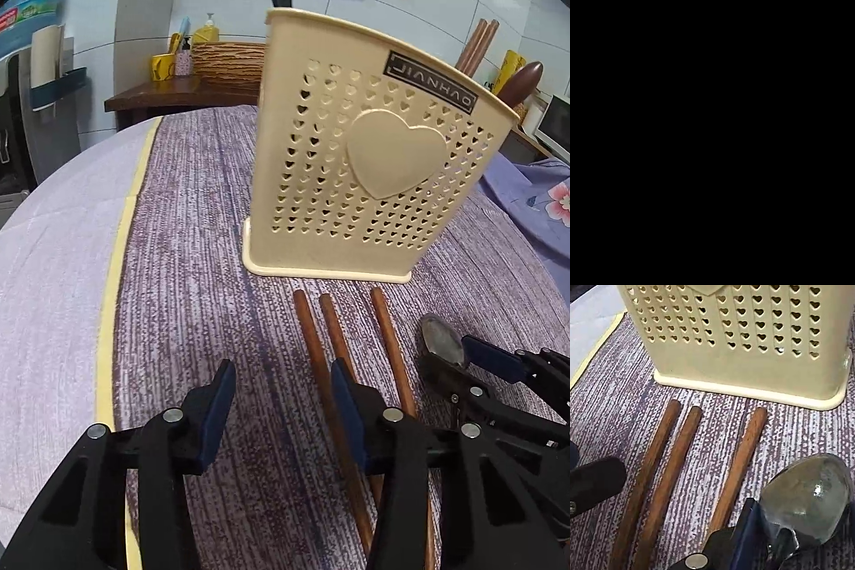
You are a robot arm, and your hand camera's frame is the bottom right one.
Given the metal spoon @ (x=806, y=499) and the point at (x=670, y=533), the farther one from the lens is the point at (x=670, y=533).
For the point at (x=712, y=406) versus the point at (x=836, y=509), closer to the camera is the point at (x=836, y=509).
Of the point at (x=698, y=441) and the point at (x=596, y=486), the one farther from the camera is the point at (x=698, y=441).
From where the picture was taken, the point at (x=821, y=551) is about 11.3 centimetres away.
The direct distance between the point at (x=596, y=486) and the metal spoon @ (x=806, y=499) works out to 9.0 centimetres.
In camera coordinates, the point at (x=818, y=525) has a depth of 10.5 centimetres.
